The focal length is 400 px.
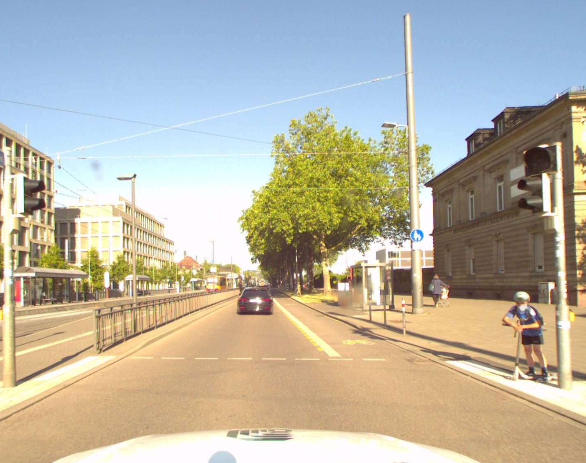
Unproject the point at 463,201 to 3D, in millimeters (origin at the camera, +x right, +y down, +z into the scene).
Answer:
(12340, -2015, 31146)

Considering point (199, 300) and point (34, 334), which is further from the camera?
point (199, 300)

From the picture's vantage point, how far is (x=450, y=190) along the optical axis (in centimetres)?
3309

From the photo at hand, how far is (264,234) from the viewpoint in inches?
1458

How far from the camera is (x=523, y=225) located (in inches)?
944

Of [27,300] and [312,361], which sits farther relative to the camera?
[27,300]

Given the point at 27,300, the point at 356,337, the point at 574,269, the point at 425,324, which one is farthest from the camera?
the point at 27,300

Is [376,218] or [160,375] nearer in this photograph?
[160,375]

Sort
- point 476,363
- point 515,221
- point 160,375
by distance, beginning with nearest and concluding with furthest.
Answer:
point 160,375
point 476,363
point 515,221

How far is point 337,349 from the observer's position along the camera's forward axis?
9208mm

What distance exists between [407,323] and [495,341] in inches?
169

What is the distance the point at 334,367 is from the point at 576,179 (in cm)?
1865

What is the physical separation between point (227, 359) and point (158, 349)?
2.16 metres

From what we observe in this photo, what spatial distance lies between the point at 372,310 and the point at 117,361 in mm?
14954

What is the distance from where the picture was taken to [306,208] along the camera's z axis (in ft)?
119

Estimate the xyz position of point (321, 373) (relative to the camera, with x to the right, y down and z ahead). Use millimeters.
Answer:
(457, 2364, 6573)

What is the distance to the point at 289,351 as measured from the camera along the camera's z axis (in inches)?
346

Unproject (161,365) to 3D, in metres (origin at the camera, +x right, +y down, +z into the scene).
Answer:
(-2.48, 2.48, 7.04)

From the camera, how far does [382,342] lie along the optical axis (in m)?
10.7

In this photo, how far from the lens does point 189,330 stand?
12.7 m

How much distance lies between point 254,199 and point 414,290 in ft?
65.4

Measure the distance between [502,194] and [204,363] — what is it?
25281mm

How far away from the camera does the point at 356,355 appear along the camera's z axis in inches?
335
